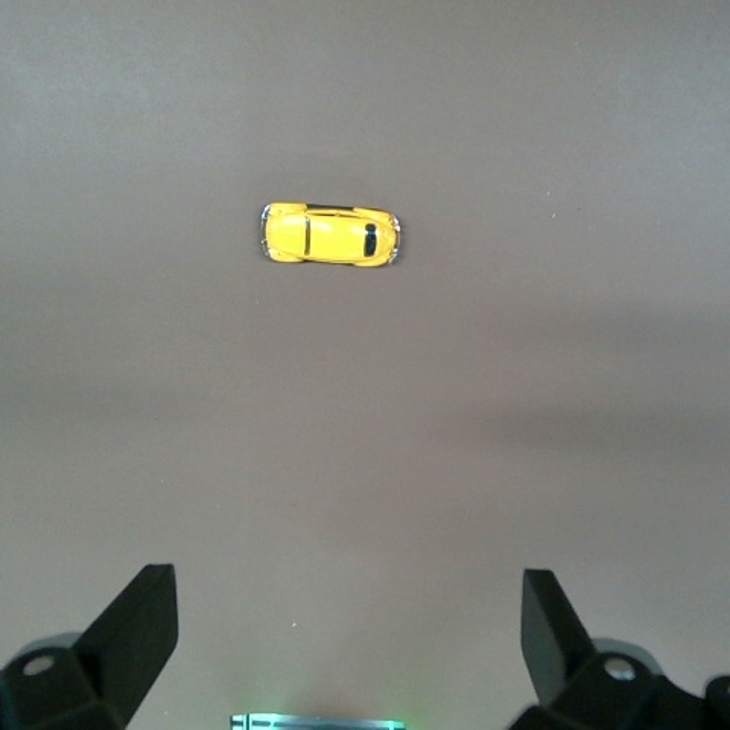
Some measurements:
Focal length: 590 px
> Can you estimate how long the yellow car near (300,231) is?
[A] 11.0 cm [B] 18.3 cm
A
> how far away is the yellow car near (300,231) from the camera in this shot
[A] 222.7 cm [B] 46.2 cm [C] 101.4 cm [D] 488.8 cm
B
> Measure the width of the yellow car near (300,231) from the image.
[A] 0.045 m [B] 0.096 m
A
